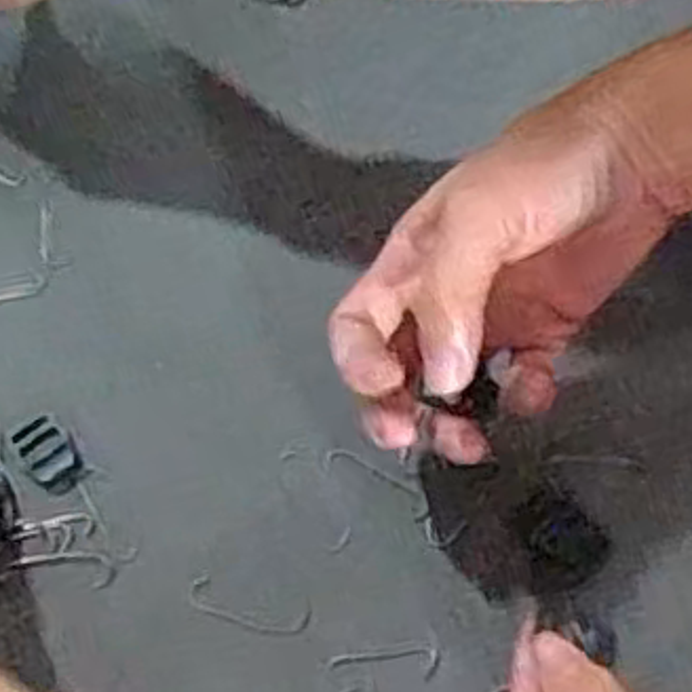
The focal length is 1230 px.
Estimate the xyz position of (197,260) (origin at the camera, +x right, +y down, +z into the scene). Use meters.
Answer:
(-0.061, -0.035, 0.511)

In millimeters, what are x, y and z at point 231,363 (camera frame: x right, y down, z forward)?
(-45, 7, 489)

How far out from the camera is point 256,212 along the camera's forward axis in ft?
1.701

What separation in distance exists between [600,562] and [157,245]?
8.60 inches

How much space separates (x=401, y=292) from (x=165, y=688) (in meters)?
0.166

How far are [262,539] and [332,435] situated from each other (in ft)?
0.157

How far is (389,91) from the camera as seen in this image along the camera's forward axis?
52.4cm

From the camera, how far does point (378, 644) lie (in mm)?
442

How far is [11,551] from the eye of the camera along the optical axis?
45.8 centimetres

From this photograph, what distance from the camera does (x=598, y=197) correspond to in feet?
1.234

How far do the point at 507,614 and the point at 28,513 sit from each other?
0.183m

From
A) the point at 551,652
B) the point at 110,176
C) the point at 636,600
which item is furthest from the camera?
the point at 110,176

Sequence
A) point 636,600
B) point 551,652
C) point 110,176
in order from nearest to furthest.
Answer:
point 551,652 < point 636,600 < point 110,176

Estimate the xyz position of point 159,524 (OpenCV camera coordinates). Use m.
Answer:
(-0.071, 0.067, 0.464)

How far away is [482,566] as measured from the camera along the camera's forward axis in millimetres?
455

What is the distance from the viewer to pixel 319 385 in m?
0.482

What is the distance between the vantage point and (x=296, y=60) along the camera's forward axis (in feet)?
1.729

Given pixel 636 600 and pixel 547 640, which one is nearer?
pixel 547 640

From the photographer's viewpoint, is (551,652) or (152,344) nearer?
(551,652)

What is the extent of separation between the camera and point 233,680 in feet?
1.434

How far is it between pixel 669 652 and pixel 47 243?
29.2 centimetres

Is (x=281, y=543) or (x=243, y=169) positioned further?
(x=243, y=169)

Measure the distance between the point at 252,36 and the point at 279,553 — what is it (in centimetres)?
21.8
